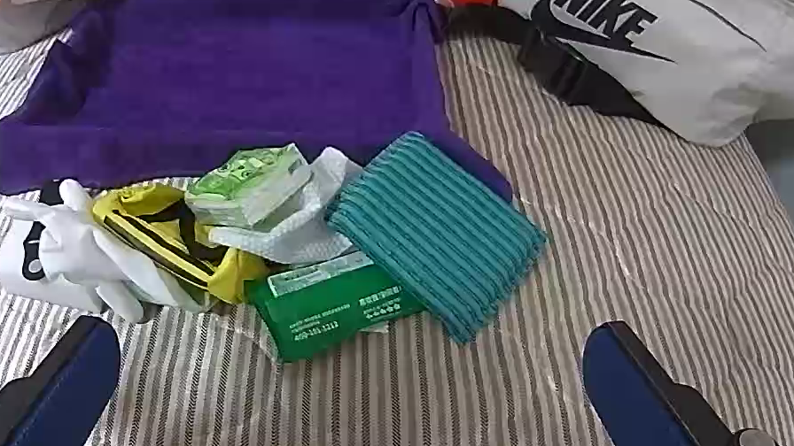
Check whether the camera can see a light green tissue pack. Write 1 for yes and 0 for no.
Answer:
1
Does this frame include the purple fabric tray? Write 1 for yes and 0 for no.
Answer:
1
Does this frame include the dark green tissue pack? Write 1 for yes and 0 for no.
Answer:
1
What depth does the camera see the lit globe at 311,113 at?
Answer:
I can't see the lit globe here.
